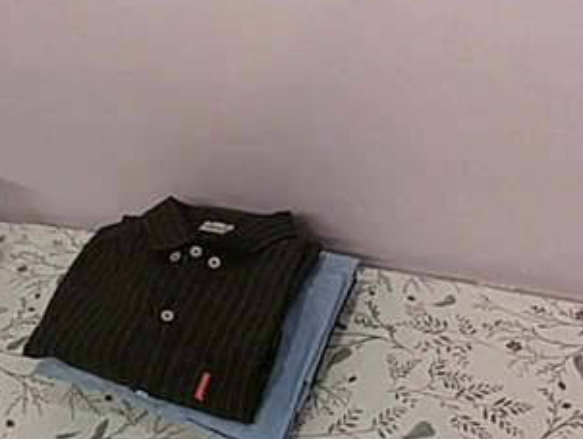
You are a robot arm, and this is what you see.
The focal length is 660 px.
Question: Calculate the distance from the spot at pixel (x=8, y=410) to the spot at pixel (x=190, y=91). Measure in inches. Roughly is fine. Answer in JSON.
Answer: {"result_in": 15}

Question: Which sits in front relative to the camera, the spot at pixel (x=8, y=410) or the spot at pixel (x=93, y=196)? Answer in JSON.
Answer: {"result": "spot at pixel (x=8, y=410)"}

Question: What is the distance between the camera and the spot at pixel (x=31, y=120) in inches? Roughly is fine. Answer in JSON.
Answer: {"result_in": 30}

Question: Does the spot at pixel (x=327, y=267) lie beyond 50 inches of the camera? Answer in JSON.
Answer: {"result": false}

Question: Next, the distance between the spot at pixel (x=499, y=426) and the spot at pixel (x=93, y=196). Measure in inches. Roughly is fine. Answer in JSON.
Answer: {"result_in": 22}

